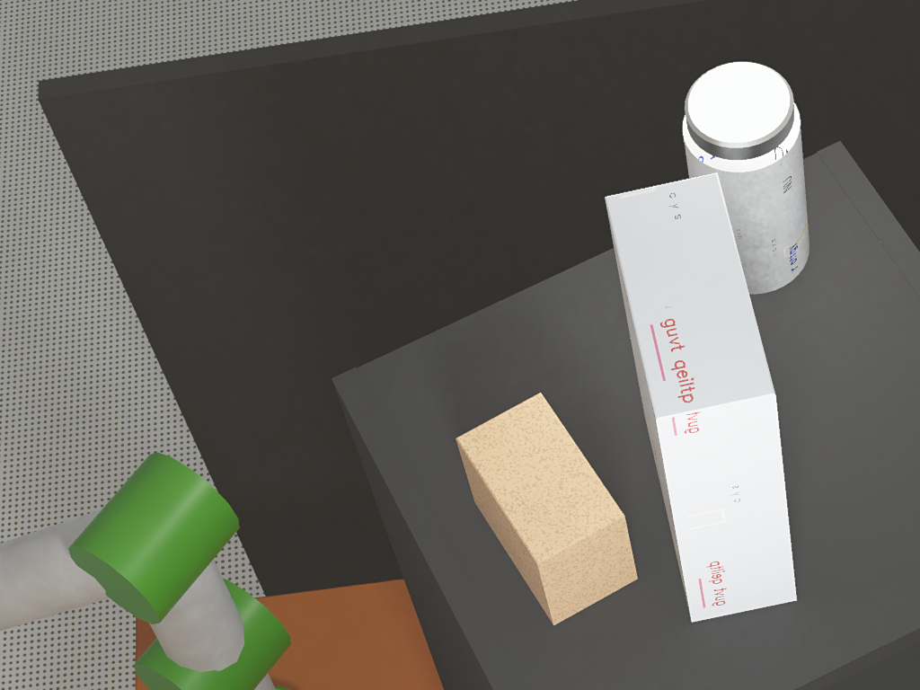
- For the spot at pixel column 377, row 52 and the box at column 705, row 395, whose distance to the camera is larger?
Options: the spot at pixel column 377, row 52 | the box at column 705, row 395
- the spot at pixel column 377, row 52
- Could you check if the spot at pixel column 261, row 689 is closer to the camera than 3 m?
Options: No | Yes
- Yes
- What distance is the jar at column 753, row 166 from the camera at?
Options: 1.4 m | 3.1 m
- 1.4 m
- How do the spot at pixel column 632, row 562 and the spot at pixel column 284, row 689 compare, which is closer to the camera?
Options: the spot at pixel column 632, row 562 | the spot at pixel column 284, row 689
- the spot at pixel column 632, row 562
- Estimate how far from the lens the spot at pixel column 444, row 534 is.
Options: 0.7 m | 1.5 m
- 1.5 m
